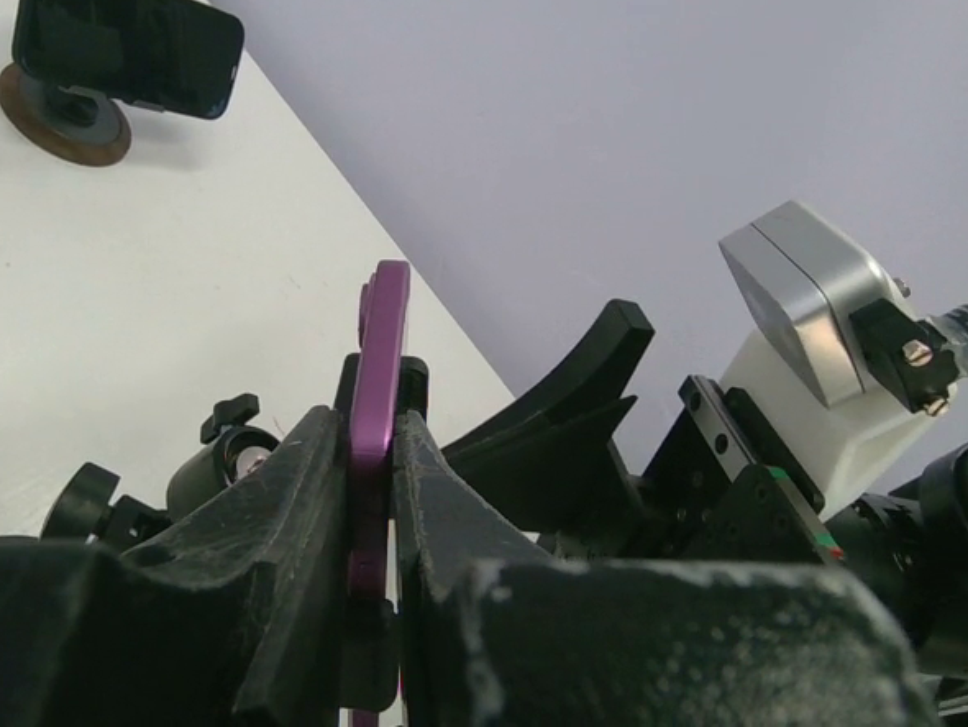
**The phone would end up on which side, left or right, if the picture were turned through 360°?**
Left

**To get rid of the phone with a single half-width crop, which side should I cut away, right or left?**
Left

